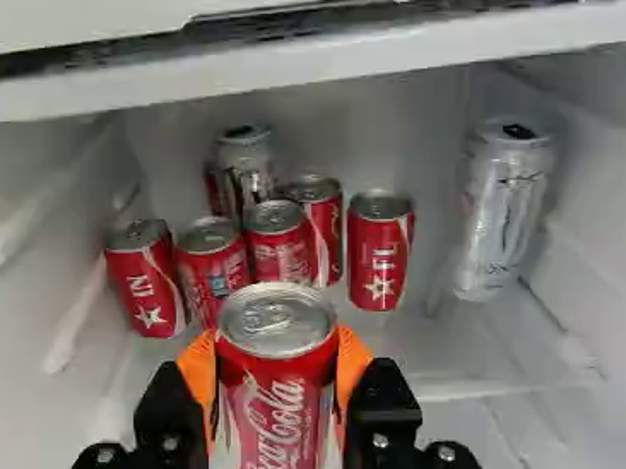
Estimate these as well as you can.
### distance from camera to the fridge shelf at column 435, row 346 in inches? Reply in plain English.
The camera is separated from the fridge shelf at column 435, row 346 by 21.0 in.

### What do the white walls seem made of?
The white walls seem to be made of smooth plastic.

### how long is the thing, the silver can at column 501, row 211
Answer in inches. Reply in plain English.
The length of the silver can at column 501, row 211 is about 6.1 in.

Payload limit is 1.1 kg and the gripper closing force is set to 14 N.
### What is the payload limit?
1.1 kg

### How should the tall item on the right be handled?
Keep it upright and grip it gently.

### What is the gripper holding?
A red Coca-Cola can.

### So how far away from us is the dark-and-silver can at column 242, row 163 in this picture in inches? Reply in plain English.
The dark-and-silver can at column 242, row 163 sits 14.3 in from the camera.

